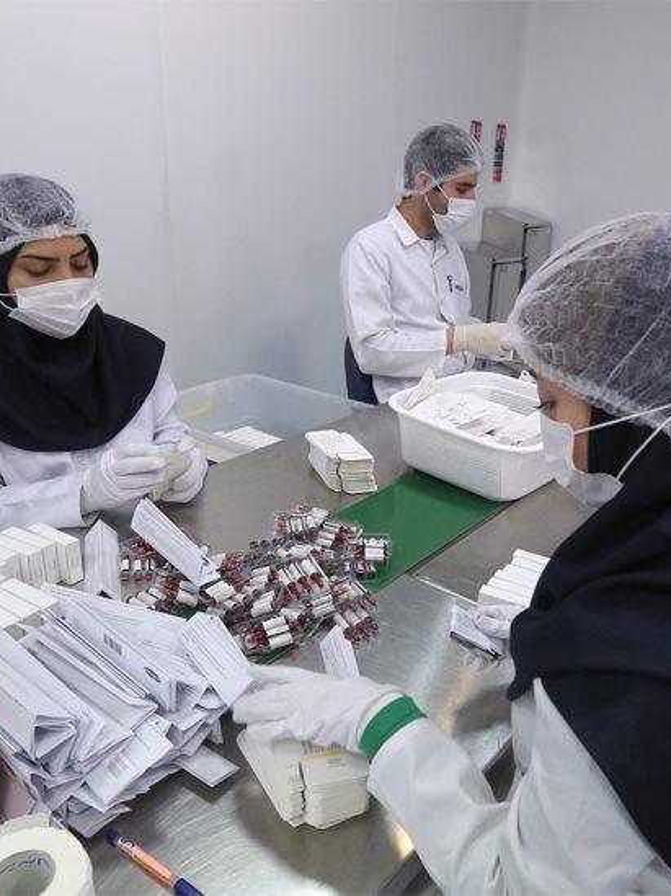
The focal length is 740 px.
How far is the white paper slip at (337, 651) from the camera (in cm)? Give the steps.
Endpoints: (334, 625), (348, 677)
Physical span: about 9.3 cm
Span in the image = sqrt((348 - 334)^2 + (677 - 625)^2) = 54 px
Depth = focal length * physical span / span in the image = 740 * 9.3 / 54 = 127.4 cm
